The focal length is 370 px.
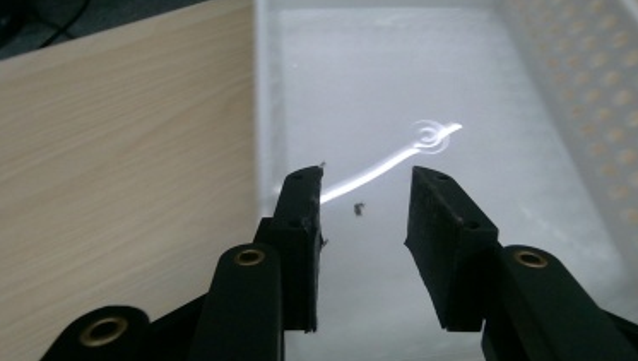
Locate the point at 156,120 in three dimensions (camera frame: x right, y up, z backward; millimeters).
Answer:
(-109, 40, -253)

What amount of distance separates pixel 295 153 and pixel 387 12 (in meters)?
0.162

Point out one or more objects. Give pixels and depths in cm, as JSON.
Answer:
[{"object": "basket floor", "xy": [382, 77], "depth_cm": 27.6}]

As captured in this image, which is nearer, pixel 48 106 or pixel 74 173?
pixel 74 173

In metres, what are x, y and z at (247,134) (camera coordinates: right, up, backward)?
(-0.048, 0.031, -0.249)

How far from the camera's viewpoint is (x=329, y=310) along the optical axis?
0.197 meters

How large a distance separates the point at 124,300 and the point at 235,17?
0.224 metres

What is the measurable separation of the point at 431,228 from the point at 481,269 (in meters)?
0.016

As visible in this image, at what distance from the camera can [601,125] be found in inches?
9.04

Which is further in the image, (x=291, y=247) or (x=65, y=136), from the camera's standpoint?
(x=65, y=136)

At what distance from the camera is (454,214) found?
0.079 m

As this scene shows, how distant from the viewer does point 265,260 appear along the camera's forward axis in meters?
0.070

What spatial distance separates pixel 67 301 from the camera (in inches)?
7.78

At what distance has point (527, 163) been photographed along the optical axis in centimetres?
24.4

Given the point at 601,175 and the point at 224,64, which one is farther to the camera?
the point at 224,64

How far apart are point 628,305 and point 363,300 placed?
150 millimetres

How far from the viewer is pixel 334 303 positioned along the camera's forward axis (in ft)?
0.650

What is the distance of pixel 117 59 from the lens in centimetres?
27.8
